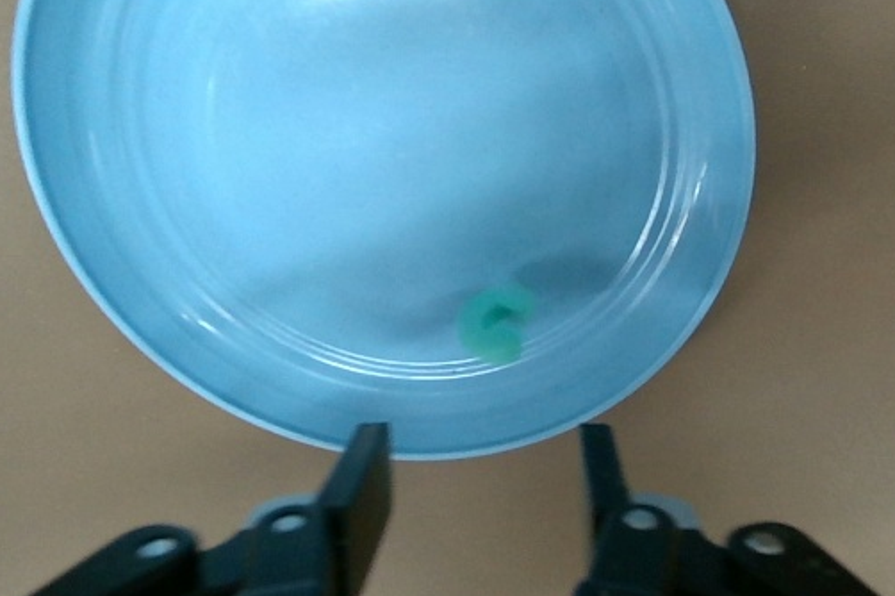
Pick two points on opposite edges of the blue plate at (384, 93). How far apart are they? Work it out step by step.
Actual size ~ 19.2 cm
Edge pixels: (16, 110), (751, 110)
Size in pixels = 751 - 16 = 735 px
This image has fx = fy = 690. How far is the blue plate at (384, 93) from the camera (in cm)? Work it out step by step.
Distance = focal length * actual size / size in pixels = 690 * 19.2 / 735 = 18.0 cm
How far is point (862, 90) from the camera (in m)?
0.20
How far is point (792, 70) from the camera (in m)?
0.20
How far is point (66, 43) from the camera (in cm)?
18.1
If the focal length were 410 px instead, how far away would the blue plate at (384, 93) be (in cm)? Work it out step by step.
Distance = focal length * actual size / size in pixels = 410 * 19.2 / 735 = 10.7 cm
